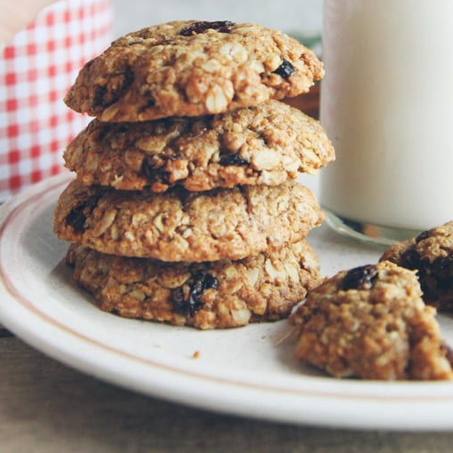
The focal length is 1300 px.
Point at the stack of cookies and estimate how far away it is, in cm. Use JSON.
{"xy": [195, 176], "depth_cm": 36.6}
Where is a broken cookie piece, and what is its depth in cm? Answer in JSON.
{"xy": [372, 327], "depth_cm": 34.4}
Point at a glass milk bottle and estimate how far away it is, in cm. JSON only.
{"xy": [412, 35], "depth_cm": 44.1}
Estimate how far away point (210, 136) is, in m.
0.376
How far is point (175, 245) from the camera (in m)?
0.367
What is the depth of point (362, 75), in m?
0.452
